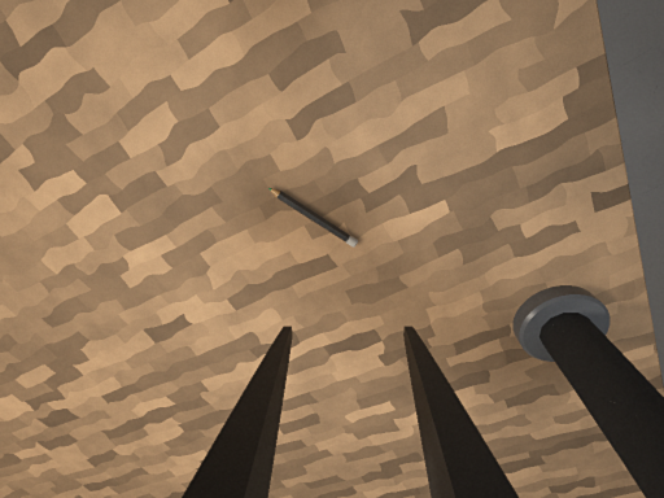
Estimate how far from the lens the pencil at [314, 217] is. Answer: About 13.2 in
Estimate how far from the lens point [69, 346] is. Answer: About 17.4 in
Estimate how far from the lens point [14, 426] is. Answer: About 20.4 in
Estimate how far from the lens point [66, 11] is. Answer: About 10.9 in
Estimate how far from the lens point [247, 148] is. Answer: About 12.5 in
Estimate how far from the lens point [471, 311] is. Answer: About 15.2 in
